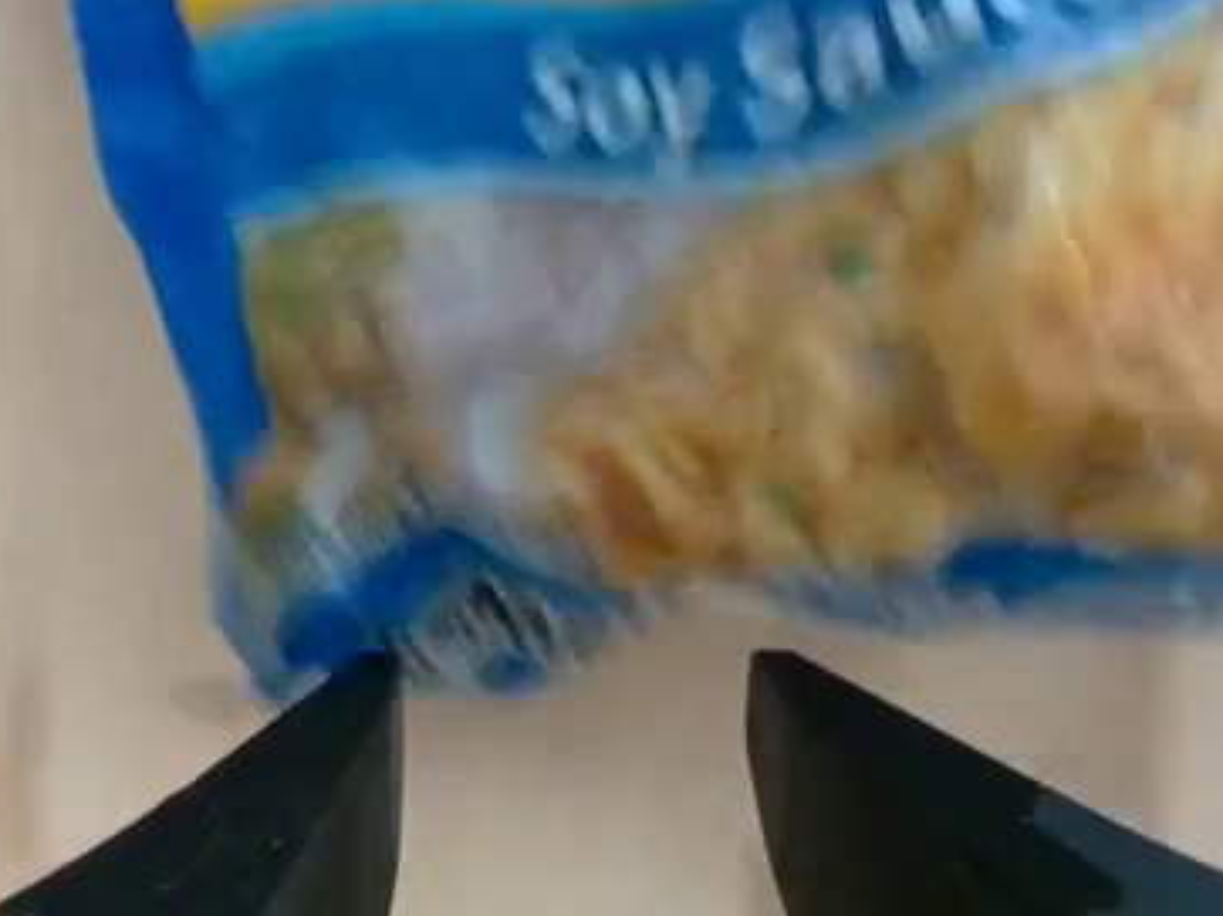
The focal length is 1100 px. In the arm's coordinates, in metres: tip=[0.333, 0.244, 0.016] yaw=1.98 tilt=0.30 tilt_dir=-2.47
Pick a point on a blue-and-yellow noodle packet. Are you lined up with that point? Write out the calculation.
Blue-and-yellow noodle packet: at (849, 255)
Spot straight below the gripper: (590, 641)
Offset right in the image ≈ 0.020 m
Offset up in the image ≈ 0.040 m
Image right, in the arm's axes = (cos(yaw), sin(yaw)) = (cos(1.98), sin(1.98)) = (-0.398, 0.917)
Image up, in the arm's axes = (-sin(yaw), cos(yaw)) = (-0.917, -0.398)
Move = offset right × image right + offset up × image up = 0.020 × (-0.398, 0.917) + 0.040 × (-0.917, -0.398) = (-0.045, 0.002) m
Goal = tip + move = (0.333, 0.244) + (-0.045, 0.002) = (0.288, 0.246) m
Length of the move = √((-0.045)² + 0.002²) = 0.045 m
Lined up (within 0.02 m)? 0.045 ≥ 0.02, so no
